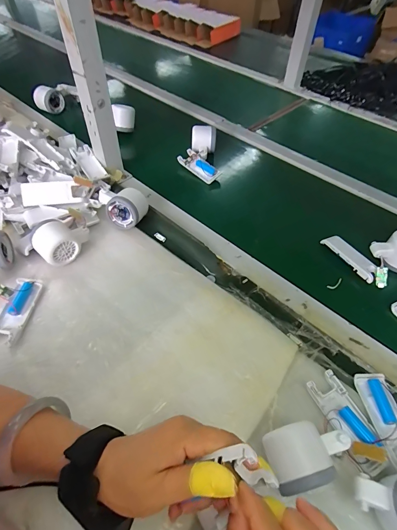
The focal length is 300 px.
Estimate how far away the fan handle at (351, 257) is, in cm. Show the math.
Endpoints: (325, 238), (374, 280)
Physical span: about 10.9 cm
Apparent span = sqrt((374 - 325)^2 + (280 - 238)^2) = 65 px
Depth = focal length * physical span / apparent span = 300 * 10.9 / 65 = 50.3 cm
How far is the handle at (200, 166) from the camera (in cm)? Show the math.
Endpoints: (177, 156), (213, 182)
Physical span: about 9.7 cm
Apparent span = sqrt((213 - 177)^2 + (182 - 156)^2) = 44 px
Depth = focal length * physical span / apparent span = 300 * 9.7 / 44 = 66.1 cm
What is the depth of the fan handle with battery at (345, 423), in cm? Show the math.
Endpoints: (311, 380), (376, 476)
Physical span: about 13.2 cm
Apparent span = sqrt((376 - 311)^2 + (476 - 380)^2) = 116 px
Depth = focal length * physical span / apparent span = 300 * 13.2 / 116 = 34.1 cm
